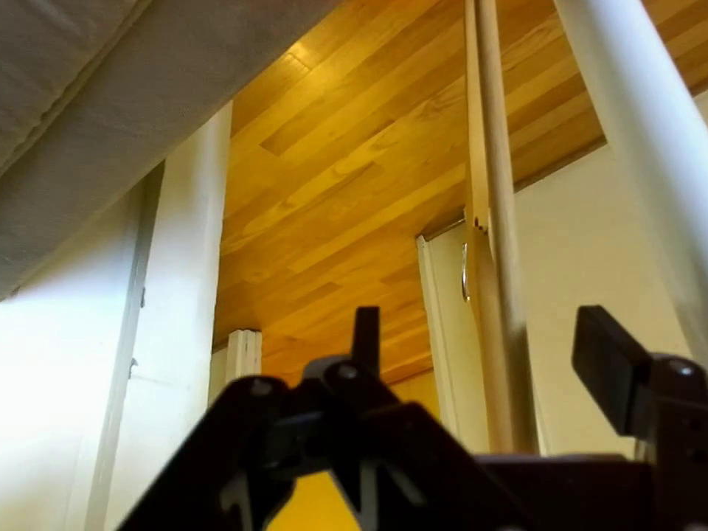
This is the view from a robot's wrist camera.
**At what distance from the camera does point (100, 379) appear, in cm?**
Roughly 52 centimeters from the viewpoint.

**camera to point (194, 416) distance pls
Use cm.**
54 centimeters or so.

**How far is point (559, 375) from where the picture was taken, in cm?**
Close to 117 centimeters.

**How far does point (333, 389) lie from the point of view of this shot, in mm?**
Its depth is about 116 millimeters.

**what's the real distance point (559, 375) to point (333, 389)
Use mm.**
That's roughly 1168 millimeters.

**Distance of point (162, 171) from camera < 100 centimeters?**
yes

